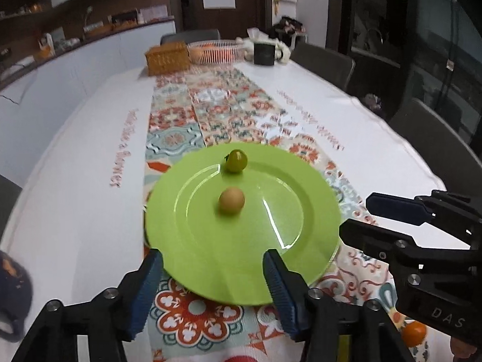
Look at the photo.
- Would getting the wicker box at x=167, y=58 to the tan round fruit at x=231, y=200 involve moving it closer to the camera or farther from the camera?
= closer
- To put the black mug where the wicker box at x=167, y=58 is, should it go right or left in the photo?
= left
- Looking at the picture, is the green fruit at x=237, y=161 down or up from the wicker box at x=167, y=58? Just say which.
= down
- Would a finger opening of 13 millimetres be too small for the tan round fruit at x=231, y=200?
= Yes
